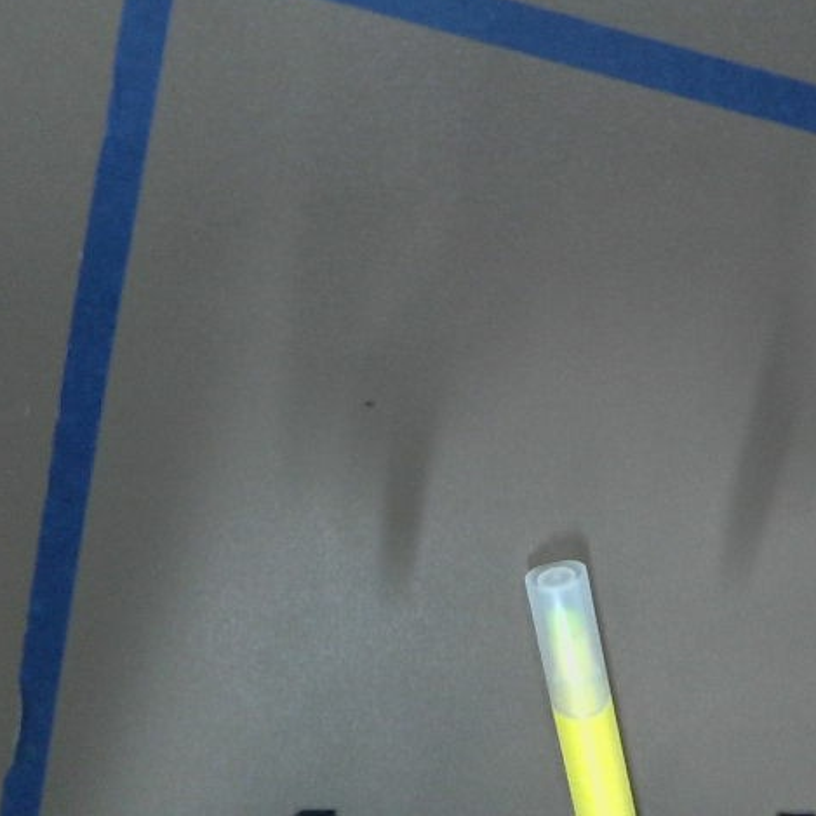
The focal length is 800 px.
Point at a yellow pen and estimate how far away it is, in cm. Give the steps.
Position in the image: (559, 590)
Edge pixels: (550, 697), (608, 686)
Apparent span = √((608 - 550)² + (697 - 686)²) = 59 px
Physical span ≈ 1.5 cm
Depth = focal length · physical span / apparent span = 800 · 1.5 / 59 = 20.3 cm
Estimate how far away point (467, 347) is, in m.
0.190
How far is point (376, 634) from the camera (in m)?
0.204
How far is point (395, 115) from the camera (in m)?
0.178
